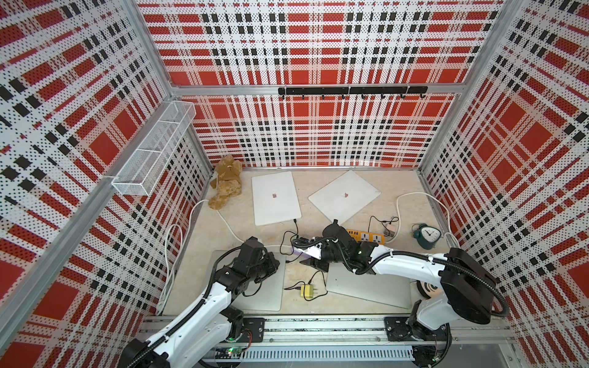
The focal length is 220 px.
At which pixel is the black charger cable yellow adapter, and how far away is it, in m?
(307, 291), 0.809 m
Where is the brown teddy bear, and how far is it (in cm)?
(227, 182), 97.1 cm
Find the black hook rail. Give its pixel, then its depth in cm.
(344, 91), 89.6 cm
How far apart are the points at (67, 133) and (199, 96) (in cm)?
50.3
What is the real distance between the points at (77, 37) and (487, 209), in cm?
135.6
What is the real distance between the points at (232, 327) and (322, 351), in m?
0.42
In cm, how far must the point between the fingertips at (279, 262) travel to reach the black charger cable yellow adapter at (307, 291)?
14.2
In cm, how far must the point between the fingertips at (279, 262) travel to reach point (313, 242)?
17.5
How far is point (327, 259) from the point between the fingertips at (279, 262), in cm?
22.6
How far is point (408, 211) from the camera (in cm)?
106.0
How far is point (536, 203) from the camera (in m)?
0.66
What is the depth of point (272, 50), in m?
0.81
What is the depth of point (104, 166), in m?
0.63
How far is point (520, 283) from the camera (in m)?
0.71
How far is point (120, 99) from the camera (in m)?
0.68
